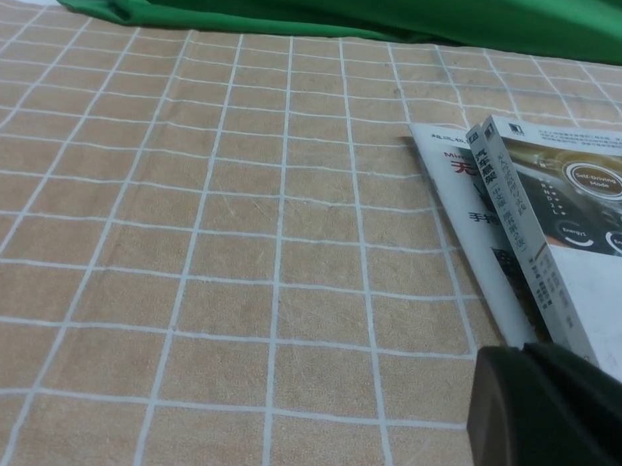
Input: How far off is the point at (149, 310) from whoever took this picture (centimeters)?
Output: 32.4 centimeters.
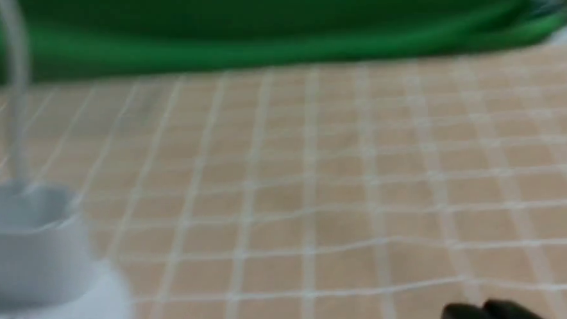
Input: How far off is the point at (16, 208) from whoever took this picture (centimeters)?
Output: 32.6 centimeters.
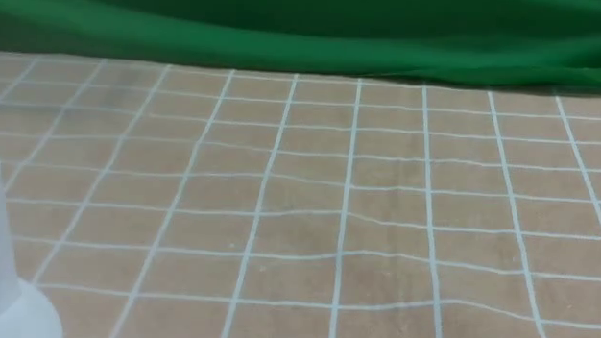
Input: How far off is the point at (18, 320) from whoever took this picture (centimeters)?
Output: 34.7 centimeters.
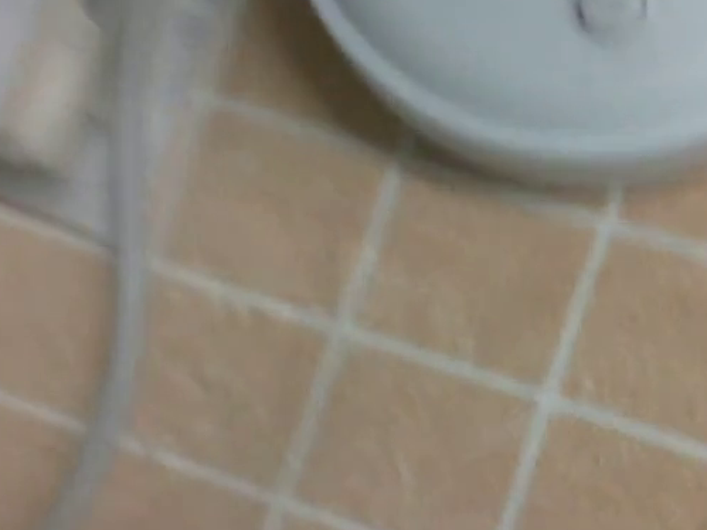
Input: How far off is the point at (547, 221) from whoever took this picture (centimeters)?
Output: 28.0 centimeters.
